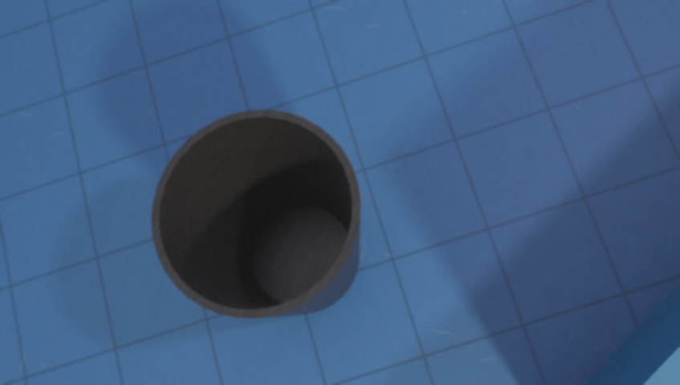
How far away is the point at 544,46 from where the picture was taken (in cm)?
36.6

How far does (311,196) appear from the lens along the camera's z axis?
346 millimetres

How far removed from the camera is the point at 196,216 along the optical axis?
0.30 metres

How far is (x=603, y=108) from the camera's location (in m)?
0.35

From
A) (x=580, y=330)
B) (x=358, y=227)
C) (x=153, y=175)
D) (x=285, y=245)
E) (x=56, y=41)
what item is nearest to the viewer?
(x=358, y=227)

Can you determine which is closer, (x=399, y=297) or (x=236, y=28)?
(x=399, y=297)

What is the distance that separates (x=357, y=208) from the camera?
26.4 centimetres

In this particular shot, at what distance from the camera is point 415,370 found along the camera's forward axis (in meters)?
0.34

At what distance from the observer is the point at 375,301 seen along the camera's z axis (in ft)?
1.13

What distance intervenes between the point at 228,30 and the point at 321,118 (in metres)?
0.07

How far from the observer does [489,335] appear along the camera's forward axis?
0.33m

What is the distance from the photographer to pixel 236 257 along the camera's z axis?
0.34 meters

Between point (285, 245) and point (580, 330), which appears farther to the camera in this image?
point (285, 245)

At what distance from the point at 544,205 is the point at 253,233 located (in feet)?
0.44

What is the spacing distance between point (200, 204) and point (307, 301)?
7.1cm

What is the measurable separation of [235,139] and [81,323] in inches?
5.41

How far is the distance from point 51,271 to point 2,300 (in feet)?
0.09

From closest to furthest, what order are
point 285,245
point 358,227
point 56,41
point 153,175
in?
point 358,227 < point 285,245 < point 153,175 < point 56,41

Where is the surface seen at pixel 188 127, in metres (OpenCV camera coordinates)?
(-0.076, -0.033, 0.382)

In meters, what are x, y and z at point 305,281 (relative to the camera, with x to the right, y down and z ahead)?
(-0.016, 0.041, 0.348)

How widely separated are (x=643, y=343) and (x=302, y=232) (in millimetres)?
155

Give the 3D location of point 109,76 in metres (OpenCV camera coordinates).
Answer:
(-0.120, -0.060, 0.396)

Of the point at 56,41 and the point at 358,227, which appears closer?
the point at 358,227
